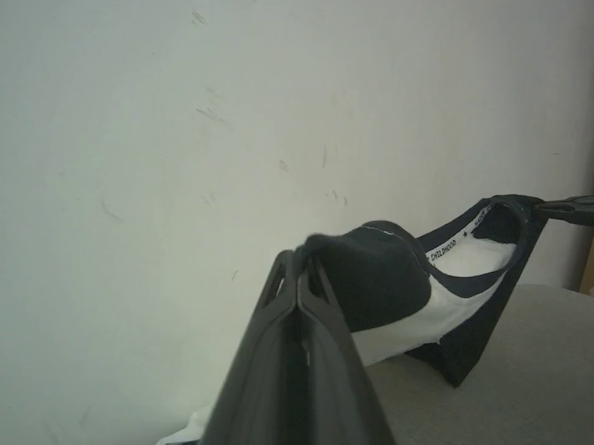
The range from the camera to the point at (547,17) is 58.5 cm.
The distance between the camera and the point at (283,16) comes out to 34.7 cm.
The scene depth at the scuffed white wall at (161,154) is 32.6 cm.
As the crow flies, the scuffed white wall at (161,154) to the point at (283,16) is 21.2 cm.
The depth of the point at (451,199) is 57.0 cm.
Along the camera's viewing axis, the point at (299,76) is 37.3 cm out.
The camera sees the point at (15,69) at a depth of 25.6 cm.
